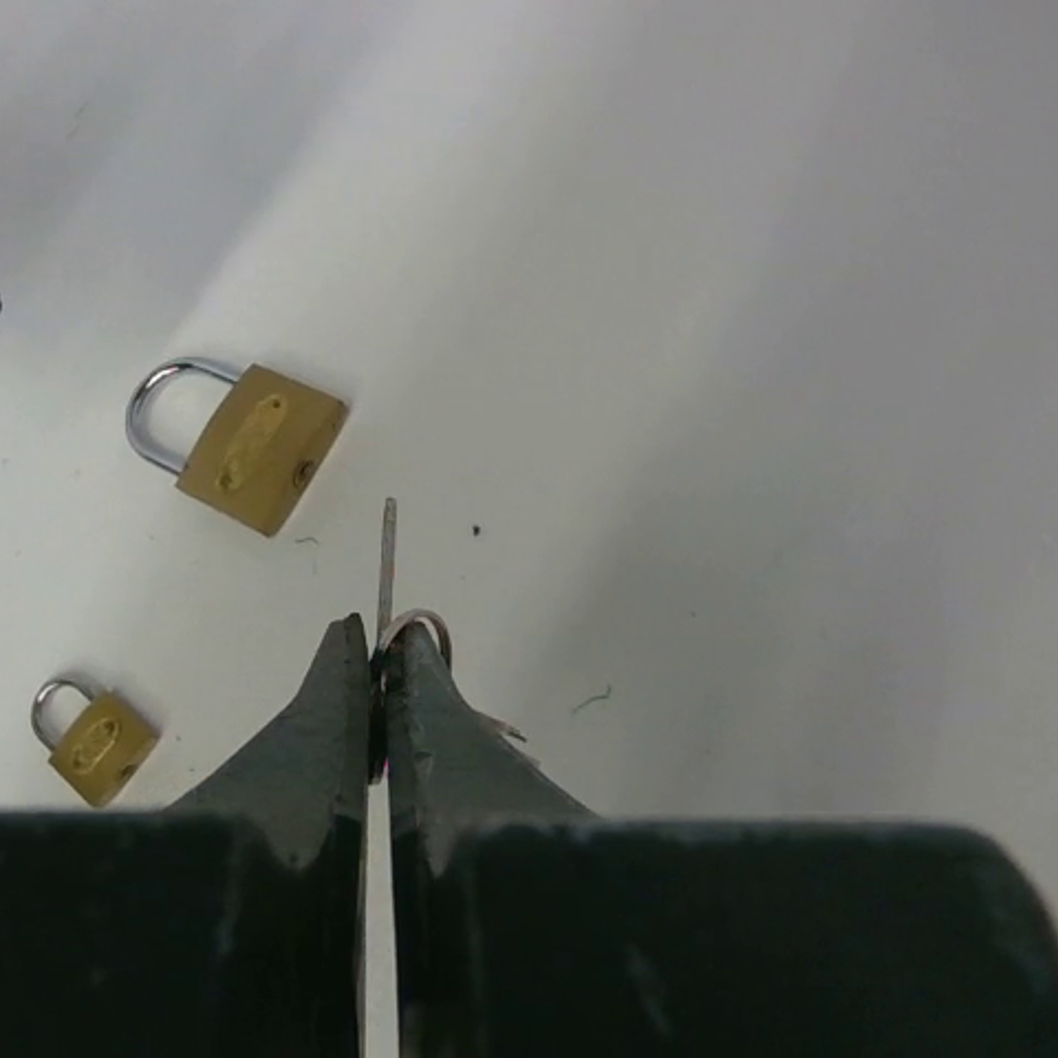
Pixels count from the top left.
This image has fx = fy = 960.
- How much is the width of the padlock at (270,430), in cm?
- Approx. 6.6 centimeters.
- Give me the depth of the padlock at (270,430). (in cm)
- Approx. 41.3 centimeters.
